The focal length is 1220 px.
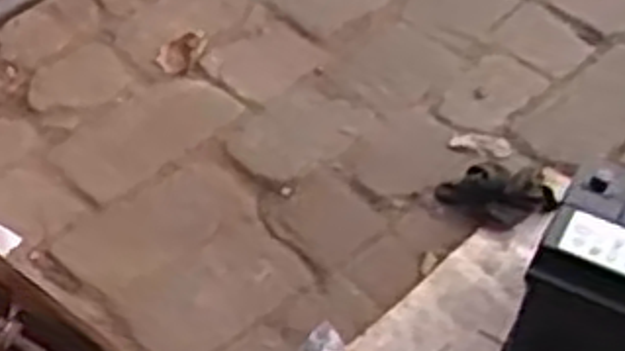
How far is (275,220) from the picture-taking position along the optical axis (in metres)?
1.408

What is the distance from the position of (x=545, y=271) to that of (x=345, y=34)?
1.807 feet

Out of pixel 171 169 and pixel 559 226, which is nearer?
pixel 559 226

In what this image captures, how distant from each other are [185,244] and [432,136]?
335 millimetres

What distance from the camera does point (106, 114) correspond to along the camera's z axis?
1.488 meters

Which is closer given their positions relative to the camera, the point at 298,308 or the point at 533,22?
the point at 298,308

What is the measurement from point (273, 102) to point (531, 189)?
1.093 ft

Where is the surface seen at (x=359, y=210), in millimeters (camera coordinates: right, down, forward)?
(53, 40, 1414)

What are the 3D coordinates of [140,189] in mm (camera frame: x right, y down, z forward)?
(-201, 16, 1420)

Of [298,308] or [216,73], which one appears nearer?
[298,308]

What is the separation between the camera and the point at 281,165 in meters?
1.454

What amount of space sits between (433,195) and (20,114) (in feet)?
1.693

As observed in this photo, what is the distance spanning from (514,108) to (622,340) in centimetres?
43.6

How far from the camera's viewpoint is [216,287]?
4.364ft

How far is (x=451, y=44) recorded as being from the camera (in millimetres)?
1599

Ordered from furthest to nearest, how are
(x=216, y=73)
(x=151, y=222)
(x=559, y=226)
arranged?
1. (x=216, y=73)
2. (x=151, y=222)
3. (x=559, y=226)

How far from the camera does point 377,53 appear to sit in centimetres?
158.1

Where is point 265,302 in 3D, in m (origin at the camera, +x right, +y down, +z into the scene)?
(-0.050, 0.137, 1.314)

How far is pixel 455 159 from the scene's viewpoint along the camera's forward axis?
4.815 ft

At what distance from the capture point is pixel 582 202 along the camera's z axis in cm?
120.9

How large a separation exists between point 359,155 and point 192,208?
0.214 meters

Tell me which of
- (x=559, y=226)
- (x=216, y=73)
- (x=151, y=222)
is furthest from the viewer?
(x=216, y=73)

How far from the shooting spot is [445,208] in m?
1.411
